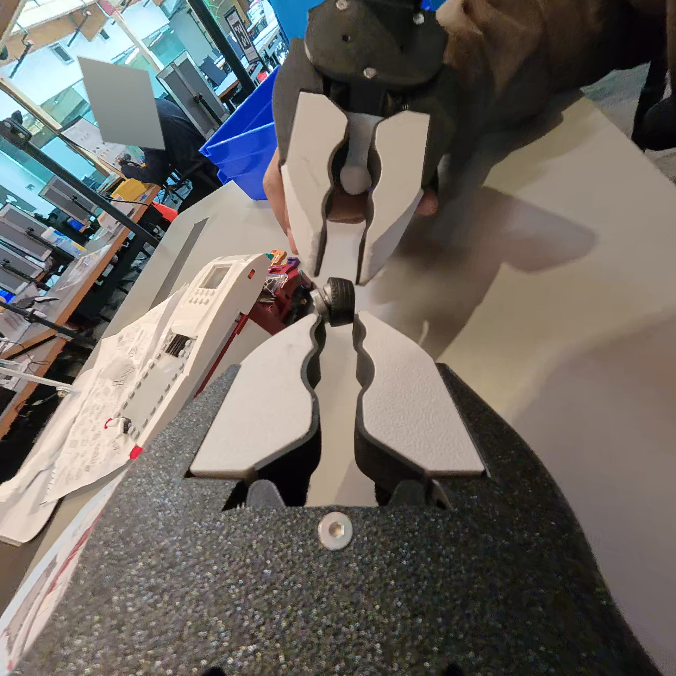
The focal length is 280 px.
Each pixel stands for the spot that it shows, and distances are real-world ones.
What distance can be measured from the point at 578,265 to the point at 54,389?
1858 millimetres

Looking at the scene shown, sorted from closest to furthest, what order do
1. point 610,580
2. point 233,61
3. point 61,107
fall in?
point 610,580 < point 233,61 < point 61,107

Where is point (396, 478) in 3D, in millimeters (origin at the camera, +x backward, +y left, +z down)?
(-68, -14, 34)

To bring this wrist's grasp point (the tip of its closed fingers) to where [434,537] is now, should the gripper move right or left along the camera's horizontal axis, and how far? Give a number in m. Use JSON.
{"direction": "right", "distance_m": 0.017}

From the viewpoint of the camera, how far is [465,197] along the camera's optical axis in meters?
0.248

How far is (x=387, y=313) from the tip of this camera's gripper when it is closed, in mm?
91

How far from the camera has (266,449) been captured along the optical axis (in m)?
0.068

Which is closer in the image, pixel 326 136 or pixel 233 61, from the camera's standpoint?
pixel 326 136

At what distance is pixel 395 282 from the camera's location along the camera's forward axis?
23.8cm

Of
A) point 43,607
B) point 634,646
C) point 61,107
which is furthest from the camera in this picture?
point 61,107

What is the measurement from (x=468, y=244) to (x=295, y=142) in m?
0.147

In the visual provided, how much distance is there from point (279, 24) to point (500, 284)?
0.918 meters

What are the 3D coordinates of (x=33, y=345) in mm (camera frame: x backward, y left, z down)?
(-1461, 1568, 39)

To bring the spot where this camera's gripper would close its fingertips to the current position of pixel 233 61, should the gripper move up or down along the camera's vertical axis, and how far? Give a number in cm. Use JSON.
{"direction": "up", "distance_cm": 114.0}

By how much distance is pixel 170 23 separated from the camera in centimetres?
474.2

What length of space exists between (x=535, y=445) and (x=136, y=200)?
2546 mm

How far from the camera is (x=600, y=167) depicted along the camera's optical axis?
0.644 feet

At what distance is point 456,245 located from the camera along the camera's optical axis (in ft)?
0.738

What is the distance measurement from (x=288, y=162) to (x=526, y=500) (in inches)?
6.21

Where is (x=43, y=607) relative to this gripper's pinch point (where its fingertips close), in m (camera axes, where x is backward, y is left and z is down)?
(-0.039, 0.190, 0.184)

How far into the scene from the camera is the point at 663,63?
48.2cm

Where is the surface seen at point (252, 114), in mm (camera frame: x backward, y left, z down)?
(-477, 144, -375)

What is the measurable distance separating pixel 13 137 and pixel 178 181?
5.356ft

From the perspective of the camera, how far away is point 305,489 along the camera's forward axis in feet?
0.600

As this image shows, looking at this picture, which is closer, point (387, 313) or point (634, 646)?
point (634, 646)

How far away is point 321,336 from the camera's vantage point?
121 mm

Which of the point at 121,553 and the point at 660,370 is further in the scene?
the point at 660,370
